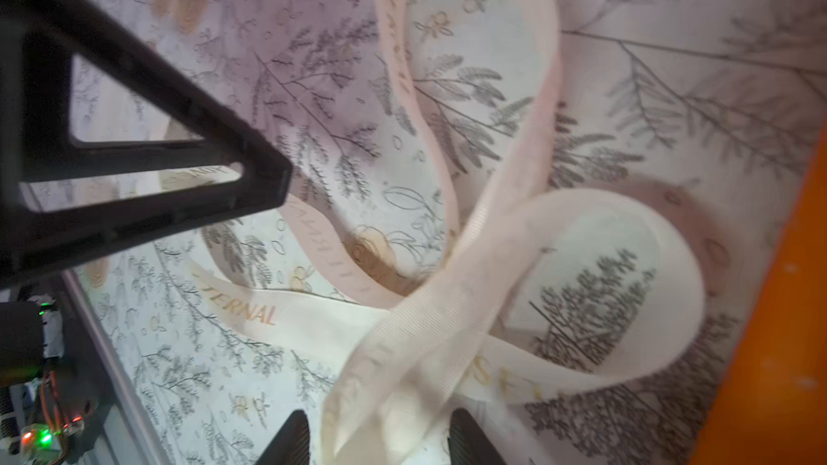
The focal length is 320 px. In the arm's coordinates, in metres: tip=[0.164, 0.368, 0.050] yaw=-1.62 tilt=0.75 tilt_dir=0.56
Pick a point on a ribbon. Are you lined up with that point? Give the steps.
Ribbon: at (421, 326)
Spot straight below the gripper: (404, 406)
Error right in the image ≈ 0.010 m
Error up in the image ≈ 0.028 m
Image right, in the arm's axes = (cos(yaw), sin(yaw)) = (cos(-1.62), sin(-1.62)) = (-0.049, -0.999)
Image up, in the arm's axes = (-sin(yaw), cos(yaw)) = (0.999, -0.049)
Move = error right * image right + error up * image up = 0.010 * (-0.049, -0.999) + 0.028 * (0.999, -0.049) = (0.027, -0.011) m
Target = tip + move = (0.164, 0.368) + (0.027, -0.011) = (0.191, 0.357) m
Length of the move = sqrt(0.027^2 + (-0.011)^2) = 0.029 m
Lined up (within 0.02 m)? 0.029 >= 0.02, so no
